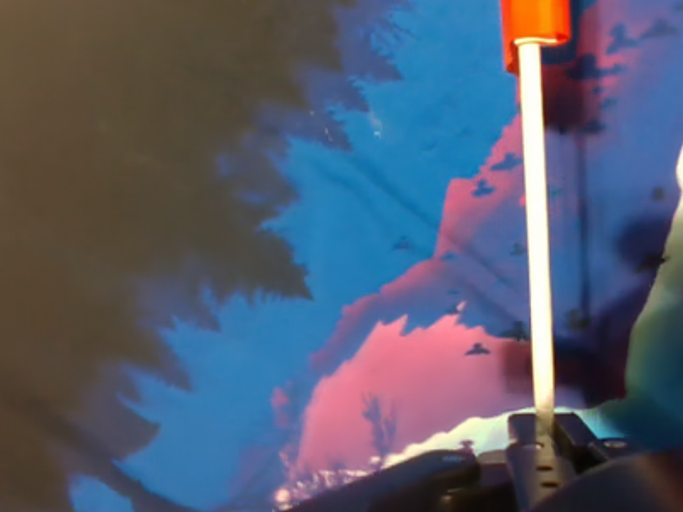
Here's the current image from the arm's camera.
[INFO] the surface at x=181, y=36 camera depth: 44.1 centimeters.
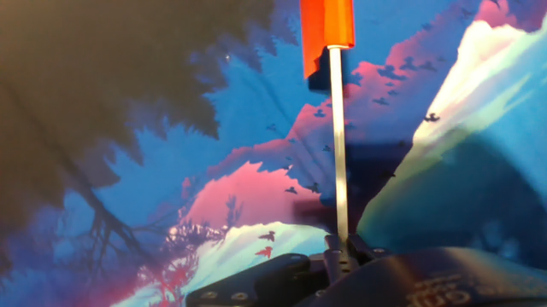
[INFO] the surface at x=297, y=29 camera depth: 41.3 centimeters.
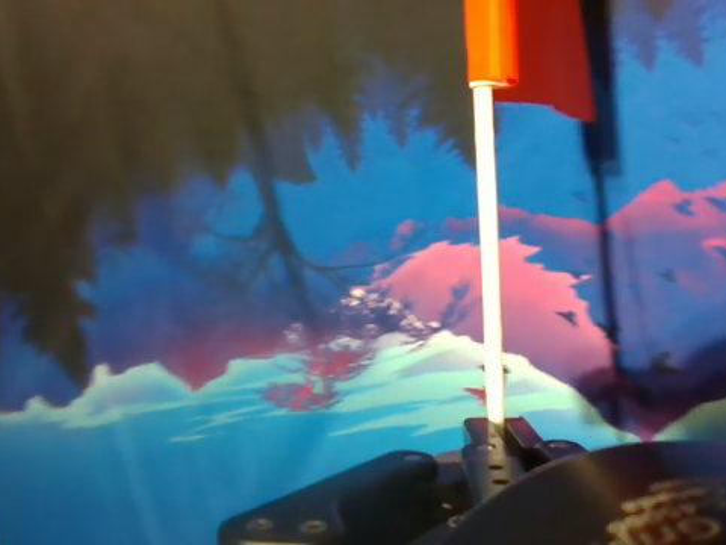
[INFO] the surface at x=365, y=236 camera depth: 46.9 centimeters.
